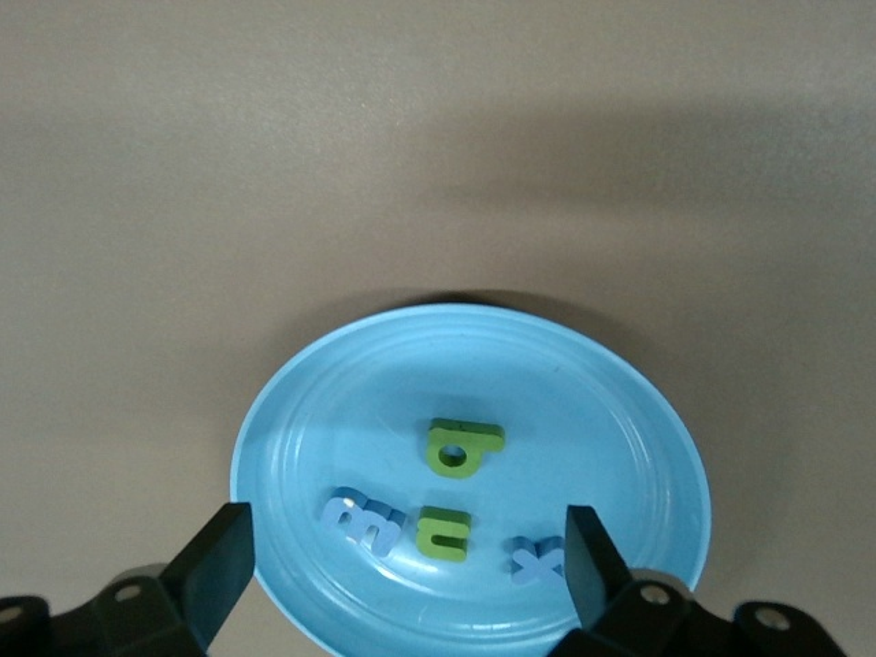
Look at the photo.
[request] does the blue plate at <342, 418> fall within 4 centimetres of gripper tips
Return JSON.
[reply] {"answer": false}
